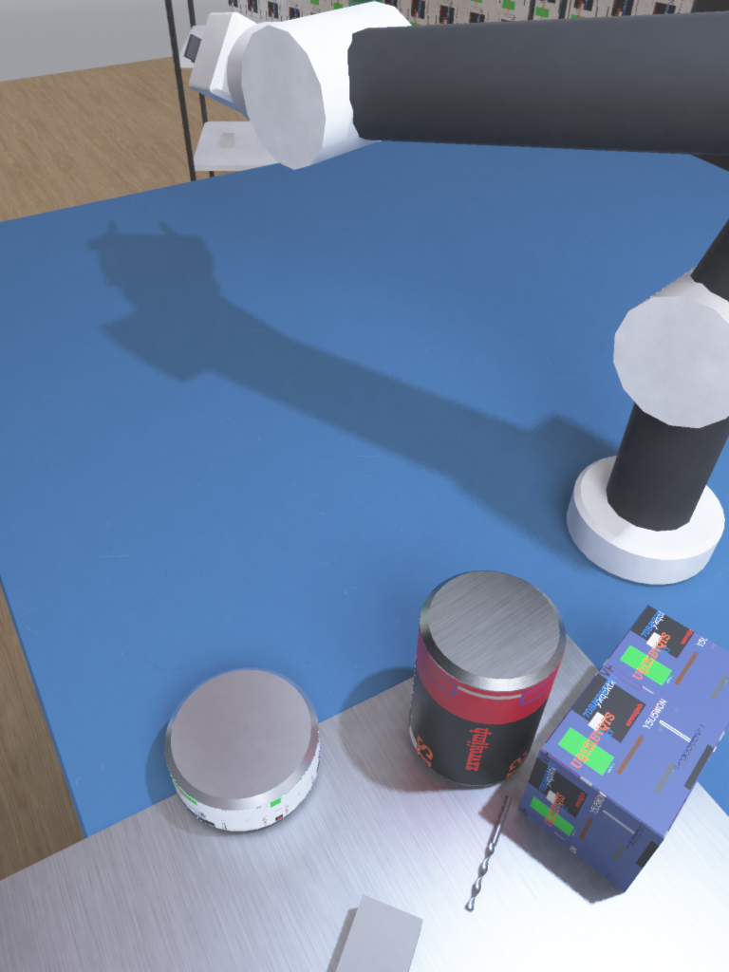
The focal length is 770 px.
Measured point to point, the can located at [243, 748] and the box located at [632, 747] are 8 inches apart.
The can located at [243, 748] has a depth from the camera of 16 inches.
The actual distance between the point at [137, 971] and the point at [230, 918] is close to 2 inches.
The distance from the camera to the box located at [632, 747] comes out to 15 inches.
The point at [56, 127] and the point at [540, 925] sit about 151 inches from each other.
Going straight from the point at [372, 302] to the point at [380, 943] covers 24 inches.
From the viewpoint of this photo, the point at [372, 302] is 32 inches away.
